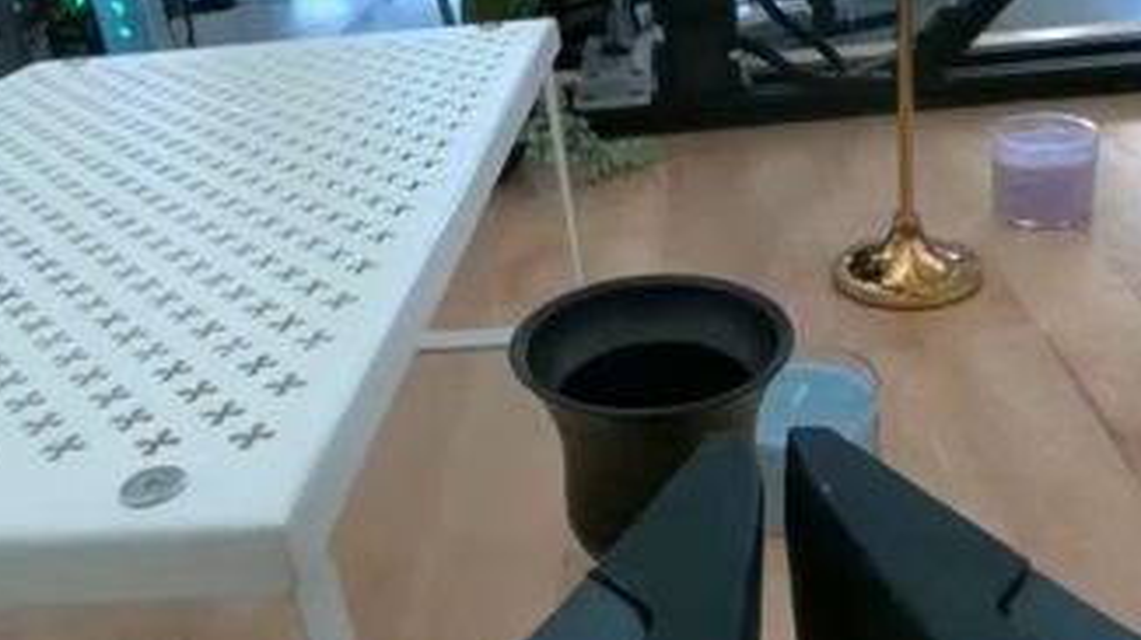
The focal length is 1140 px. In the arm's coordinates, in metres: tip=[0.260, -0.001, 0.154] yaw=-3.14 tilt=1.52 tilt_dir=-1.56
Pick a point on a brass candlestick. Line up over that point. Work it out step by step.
Brass candlestick: at (904, 274)
Where the gripper would land: below the image
Gap right in the image ~ 0.084 m
Gap up in the image ~ 0.367 m
Image right, in the arm's axes = (cos(yaw), sin(yaw)) = (cos(-3.14), sin(-3.14)) = (-1.000, -0.002)
Image up, in the arm's axes = (-sin(yaw), cos(yaw)) = (0.002, -1.000)
Move = gap right * image right + gap up * image up = 0.084 * (-1.000, -0.002) + 0.367 * (0.002, -1.000) = (-0.083, -0.367) m
Target = tip + move = (0.260, -0.001) + (-0.083, -0.367) = (0.177, -0.368) m
Distance to move = sqrt((-0.083)**2 + (-0.367)**2) = 0.376 m
Lined up before the move (within 0.02 m)? 0.376 >= 0.02, so no
